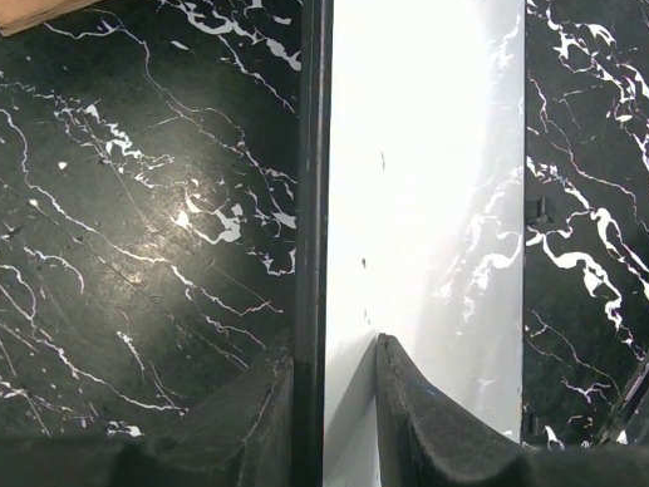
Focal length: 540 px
Euclidean distance to the board seen at (427, 162) from fingertips (m) = 0.06
